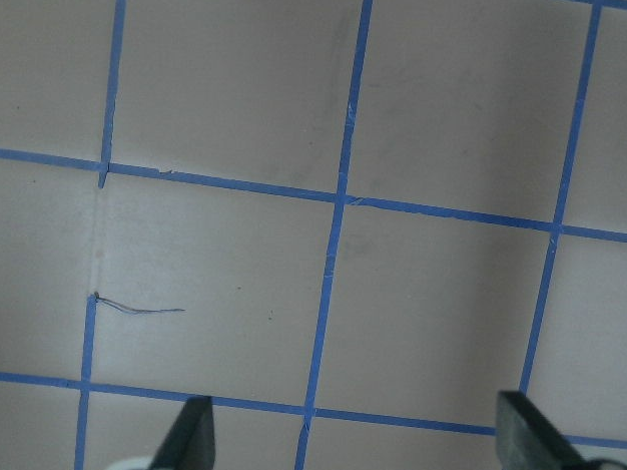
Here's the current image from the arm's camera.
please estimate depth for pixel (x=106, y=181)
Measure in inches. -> about 19.1 inches
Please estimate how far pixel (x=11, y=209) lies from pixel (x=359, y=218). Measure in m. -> about 0.364 meters
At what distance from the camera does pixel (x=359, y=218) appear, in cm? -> about 49.9 centimeters
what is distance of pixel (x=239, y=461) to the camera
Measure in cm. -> about 52.9 centimeters
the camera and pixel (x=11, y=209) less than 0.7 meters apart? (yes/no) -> yes
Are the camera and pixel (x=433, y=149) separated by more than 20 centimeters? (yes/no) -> yes
